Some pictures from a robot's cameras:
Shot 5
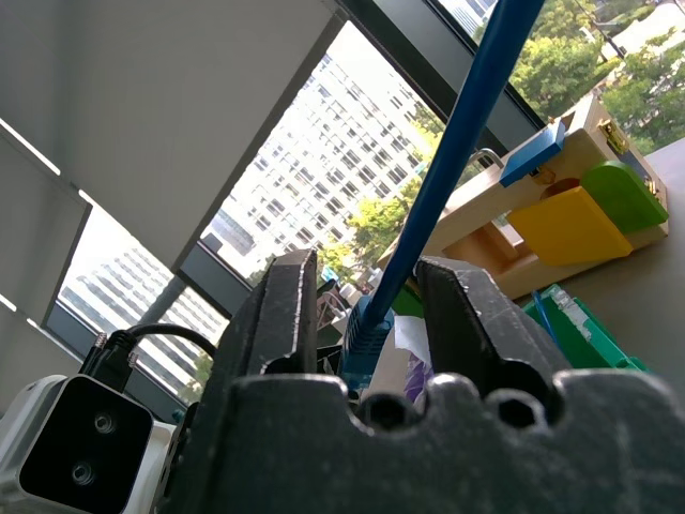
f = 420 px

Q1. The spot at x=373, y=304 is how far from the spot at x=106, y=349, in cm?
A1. 14.4 centimeters

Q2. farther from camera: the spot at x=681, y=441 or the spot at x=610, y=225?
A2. The spot at x=610, y=225

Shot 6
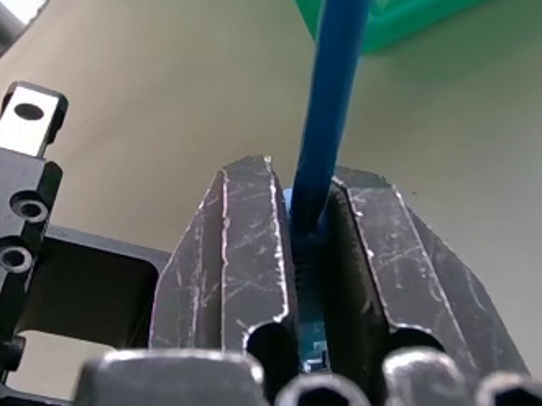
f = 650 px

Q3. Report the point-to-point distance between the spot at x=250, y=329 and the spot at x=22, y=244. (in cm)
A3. 5.2 centimeters

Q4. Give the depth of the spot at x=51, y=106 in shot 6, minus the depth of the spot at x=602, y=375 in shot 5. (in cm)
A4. 7.0 centimeters

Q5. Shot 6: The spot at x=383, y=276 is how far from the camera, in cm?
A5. 7.0 centimeters

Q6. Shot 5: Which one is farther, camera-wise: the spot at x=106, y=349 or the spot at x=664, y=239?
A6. The spot at x=664, y=239

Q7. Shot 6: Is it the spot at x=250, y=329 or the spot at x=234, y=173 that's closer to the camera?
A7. The spot at x=250, y=329

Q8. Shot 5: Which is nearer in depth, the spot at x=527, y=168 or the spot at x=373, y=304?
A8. The spot at x=373, y=304

